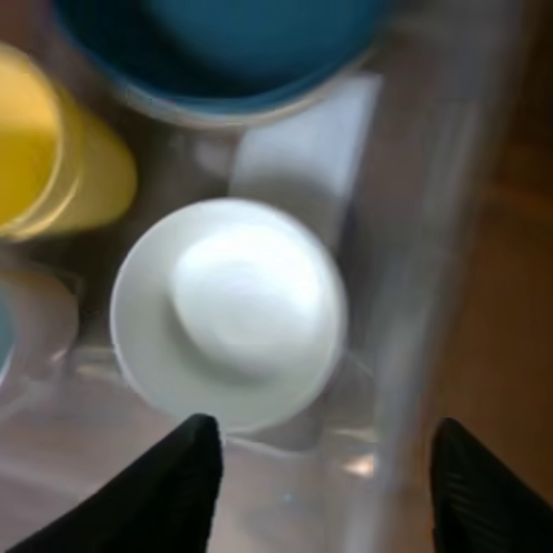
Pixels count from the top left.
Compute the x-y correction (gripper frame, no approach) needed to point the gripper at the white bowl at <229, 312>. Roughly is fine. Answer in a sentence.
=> Shift 5 cm left and 7 cm down.
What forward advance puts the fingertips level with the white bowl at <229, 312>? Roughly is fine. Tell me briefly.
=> 18 cm forward.
